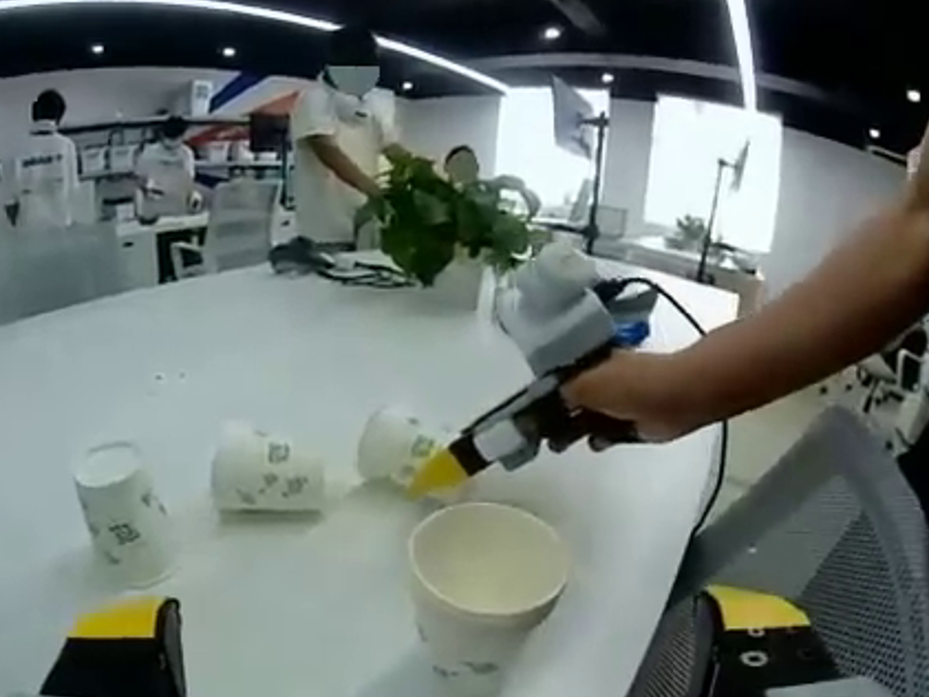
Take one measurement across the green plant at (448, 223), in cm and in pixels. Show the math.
True size ~ 22.1 cm
Opposite edges: (411, 277), (475, 184)
Size in pixels = sqrt((475 - 411)**2 + (277 - 184)**2) = 113 px
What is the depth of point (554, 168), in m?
5.21
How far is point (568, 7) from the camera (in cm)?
324.7
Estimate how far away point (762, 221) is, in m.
4.19
